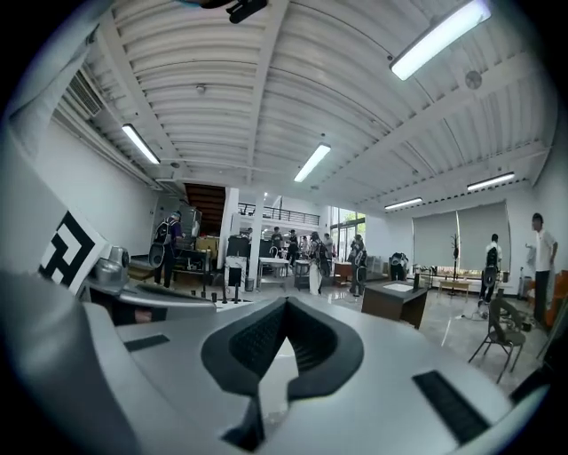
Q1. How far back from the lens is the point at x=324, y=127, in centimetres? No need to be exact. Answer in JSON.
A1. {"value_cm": 164}

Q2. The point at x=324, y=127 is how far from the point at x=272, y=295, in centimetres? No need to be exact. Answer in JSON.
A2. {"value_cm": 331}

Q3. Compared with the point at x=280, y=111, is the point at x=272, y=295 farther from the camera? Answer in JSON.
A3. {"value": true}

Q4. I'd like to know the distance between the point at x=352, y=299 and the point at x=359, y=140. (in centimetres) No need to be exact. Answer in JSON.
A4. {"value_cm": 323}

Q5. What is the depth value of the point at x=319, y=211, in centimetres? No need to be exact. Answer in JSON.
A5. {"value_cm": 526}

